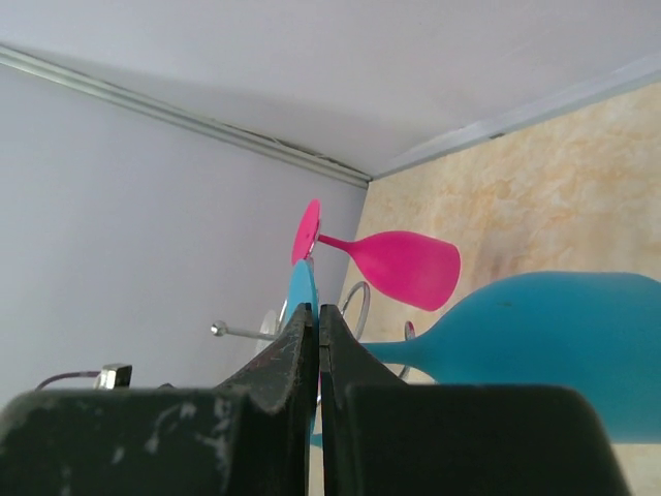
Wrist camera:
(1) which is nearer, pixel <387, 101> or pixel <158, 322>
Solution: Pretty sure it's pixel <387, 101>.
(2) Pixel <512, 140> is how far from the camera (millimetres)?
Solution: It's roughly 520 mm from the lens.
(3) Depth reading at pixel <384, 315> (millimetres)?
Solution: It's roughly 713 mm from the lens.
